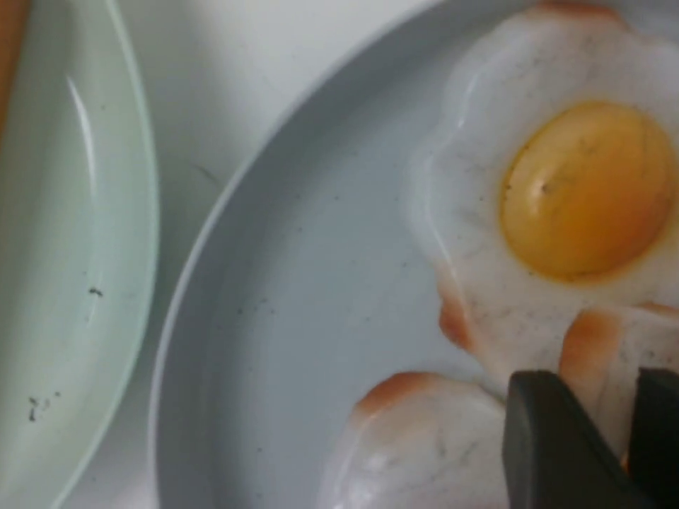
1. What's the 3D distance the point at (x=577, y=466) to the point at (x=559, y=236)?
(A) 6.1 centimeters
(B) 13.0 centimeters
(C) 1.4 centimeters
(D) 2.9 centimeters
A
2. Determine the distance from the point at (x=502, y=478) to the point at (x=626, y=361).
(A) 3.8 centimeters
(B) 6.0 centimeters
A
3. Tell me: the point at (x=554, y=481) or the point at (x=502, y=478), which is nearer the camera?
(A) the point at (x=502, y=478)
(B) the point at (x=554, y=481)
B
4. Depth of the point at (x=99, y=97) from the viewer?
(A) 6.3 centimeters
(B) 22.6 centimeters
(C) 11.9 centimeters
(D) 3.3 centimeters
C
5. What's the depth to the point at (x=6, y=102)?
(A) 11.8 centimeters
(B) 25.7 centimeters
A
6. Please tell me whether the point at (x=559, y=236) or the point at (x=577, y=466) is farther from the camera.
(A) the point at (x=559, y=236)
(B) the point at (x=577, y=466)
A
7. How far does the point at (x=626, y=361) lie from the point of view of this shot?
(A) 7.1 centimeters
(B) 13.3 centimeters
B
